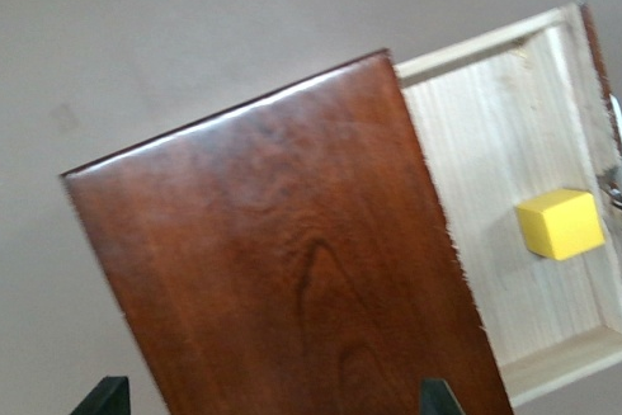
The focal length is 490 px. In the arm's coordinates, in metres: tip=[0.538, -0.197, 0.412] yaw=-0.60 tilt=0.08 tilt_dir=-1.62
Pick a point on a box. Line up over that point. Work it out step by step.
Box: at (278, 276)
Spot straight below the gripper: (281, 244)
Offset right in the picture ≈ -0.002 m
Offset up in the picture ≈ -0.025 m
Picture right, in the arm's axes = (cos(yaw), sin(yaw)) = (cos(-0.60), sin(-0.60)) = (0.825, -0.565)
Picture up, in the arm's axes = (-sin(yaw), cos(yaw)) = (0.565, 0.825)
Move = offset right × picture right + offset up × picture up = -0.002 × (0.825, -0.565) + (-0.025) × (0.565, 0.825) = (-0.016, -0.019) m
New position = tip + move = (0.538, -0.197) + (-0.016, -0.019) = (0.522, -0.216) m
Distance to move = √((-0.016)² + (-0.019)²) = 0.025 m
Lined up to begin with (within 0.02 m)? 0.025 ≥ 0.02, so no
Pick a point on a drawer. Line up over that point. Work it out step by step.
Drawer: at (493, 161)
Spot straight below the gripper: (281, 244)
Offset right in the picture ≈ 0.201 m
Offset up in the picture ≈ 0.049 m
Picture right, in the arm's axes = (cos(yaw), sin(yaw)) = (cos(-0.60), sin(-0.60)) = (0.825, -0.565)
Picture up, in the arm's axes = (-sin(yaw), cos(yaw)) = (0.565, 0.825)
Move = offset right × picture right + offset up × picture up = 0.201 × (0.825, -0.565) + 0.049 × (0.565, 0.825) = (0.194, -0.073) m
New position = tip + move = (0.538, -0.197) + (0.194, -0.073) = (0.732, -0.270) m
Distance to move = √(0.194² + (-0.073)²) = 0.207 m
Lined up to begin with (within 0.02 m)? 0.207 ≥ 0.02, so no
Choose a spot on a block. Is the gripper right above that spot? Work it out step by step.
Block: at (561, 225)
Spot straight below the gripper: (281, 244)
Offset right in the picture ≈ 0.248 m
Offset up in the picture ≈ -0.005 m (measured in the arm's xy plane; from this camera angle, the point appears above the landing spot)
Picture right, in the arm's axes = (cos(yaw), sin(yaw)) = (cos(-0.60), sin(-0.60)) = (0.825, -0.565)
Picture up, in the arm's axes = (-sin(yaw), cos(yaw)) = (0.565, 0.825)
Move = offset right × picture right + offset up × picture up = 0.248 × (0.825, -0.565) + (-0.005) × (0.565, 0.825) = (0.202, -0.144) m
New position = tip + move = (0.538, -0.197) + (0.202, -0.144) = (0.740, -0.341) m
Distance to move = √(0.202² + (-0.144)²) = 0.248 m
Lined up (within 0.02 m)? 0.248 ≥ 0.02, so no
